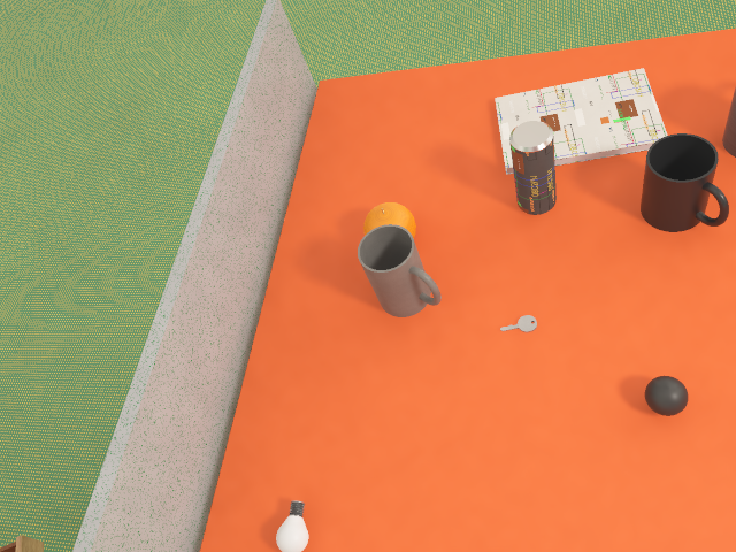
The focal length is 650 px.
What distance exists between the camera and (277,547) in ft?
2.428

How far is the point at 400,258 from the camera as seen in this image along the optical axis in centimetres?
86.8

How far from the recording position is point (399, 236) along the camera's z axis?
82.3 cm

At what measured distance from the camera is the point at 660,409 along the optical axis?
0.684 m

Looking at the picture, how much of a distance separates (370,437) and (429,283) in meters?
0.200

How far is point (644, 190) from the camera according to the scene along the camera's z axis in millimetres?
813

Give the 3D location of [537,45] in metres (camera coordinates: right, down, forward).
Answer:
(0.535, -0.727, 2.037)

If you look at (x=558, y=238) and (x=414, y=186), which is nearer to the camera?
(x=558, y=238)

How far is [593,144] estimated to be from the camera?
920mm

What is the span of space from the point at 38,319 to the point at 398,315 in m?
1.517

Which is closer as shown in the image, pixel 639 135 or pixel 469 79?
pixel 639 135

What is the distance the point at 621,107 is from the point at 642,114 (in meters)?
0.032

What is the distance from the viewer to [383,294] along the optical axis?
824mm

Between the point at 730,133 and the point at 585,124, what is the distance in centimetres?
18.8

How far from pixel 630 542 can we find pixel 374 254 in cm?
43.6

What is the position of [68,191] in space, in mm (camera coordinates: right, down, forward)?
(-1050, -296, 2266)

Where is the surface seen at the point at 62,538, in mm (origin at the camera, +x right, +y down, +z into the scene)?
(-727, 626, 1540)

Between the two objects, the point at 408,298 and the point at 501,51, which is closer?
the point at 408,298

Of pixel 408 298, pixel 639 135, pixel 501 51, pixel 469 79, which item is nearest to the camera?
pixel 408 298

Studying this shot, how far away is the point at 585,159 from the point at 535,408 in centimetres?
38.4

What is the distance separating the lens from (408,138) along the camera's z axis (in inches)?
41.09

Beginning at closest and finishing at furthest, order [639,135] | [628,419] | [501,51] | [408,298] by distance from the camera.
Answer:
1. [628,419]
2. [408,298]
3. [639,135]
4. [501,51]

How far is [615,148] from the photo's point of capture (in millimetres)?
905
